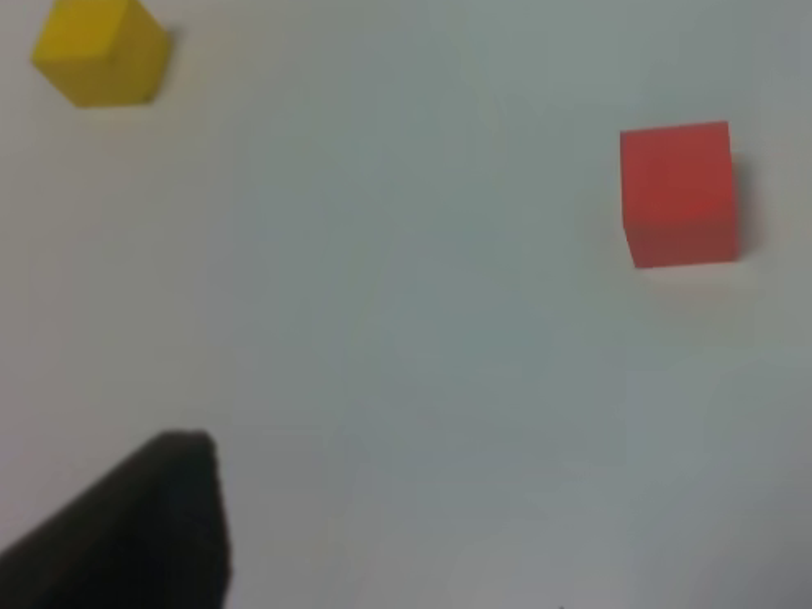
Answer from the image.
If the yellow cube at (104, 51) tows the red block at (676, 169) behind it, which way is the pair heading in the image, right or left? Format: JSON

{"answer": "left"}

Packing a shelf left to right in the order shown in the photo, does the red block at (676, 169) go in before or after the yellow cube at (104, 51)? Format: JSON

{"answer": "after"}

